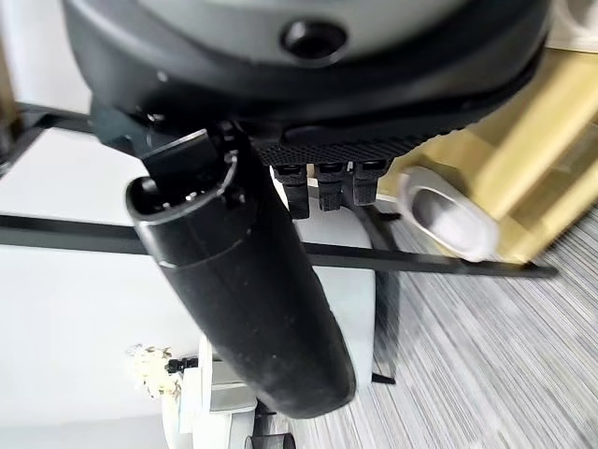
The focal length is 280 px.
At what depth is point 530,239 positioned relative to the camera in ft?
1.80

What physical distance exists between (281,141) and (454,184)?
55.8 centimetres

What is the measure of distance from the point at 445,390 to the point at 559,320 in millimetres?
363

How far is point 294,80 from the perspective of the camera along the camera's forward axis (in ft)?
0.16

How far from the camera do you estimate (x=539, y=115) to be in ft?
1.35

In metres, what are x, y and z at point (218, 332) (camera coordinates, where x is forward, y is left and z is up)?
(0.067, 0.019, -0.024)

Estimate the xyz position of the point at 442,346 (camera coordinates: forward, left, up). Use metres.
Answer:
(0.816, -0.416, -0.330)

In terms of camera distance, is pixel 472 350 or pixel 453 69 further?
pixel 472 350

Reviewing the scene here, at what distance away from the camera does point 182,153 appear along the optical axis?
55 millimetres

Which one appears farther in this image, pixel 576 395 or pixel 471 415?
pixel 471 415

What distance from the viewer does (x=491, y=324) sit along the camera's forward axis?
697 millimetres

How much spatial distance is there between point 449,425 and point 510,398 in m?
0.21

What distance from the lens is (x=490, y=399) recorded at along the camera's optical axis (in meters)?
0.68

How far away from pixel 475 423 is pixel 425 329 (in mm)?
251

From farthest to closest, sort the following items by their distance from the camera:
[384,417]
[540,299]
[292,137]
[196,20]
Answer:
[384,417]
[540,299]
[292,137]
[196,20]

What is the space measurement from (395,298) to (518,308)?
0.40 m

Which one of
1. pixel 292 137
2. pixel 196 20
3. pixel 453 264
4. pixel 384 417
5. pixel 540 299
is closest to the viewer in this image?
pixel 196 20

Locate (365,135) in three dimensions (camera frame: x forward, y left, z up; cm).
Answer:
(6.3, -1.5, 2.2)

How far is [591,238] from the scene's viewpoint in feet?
1.78

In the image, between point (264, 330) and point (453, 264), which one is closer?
point (264, 330)

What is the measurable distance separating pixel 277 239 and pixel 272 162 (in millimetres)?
23

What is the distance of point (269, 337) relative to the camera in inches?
2.68

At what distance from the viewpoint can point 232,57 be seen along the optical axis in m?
0.04
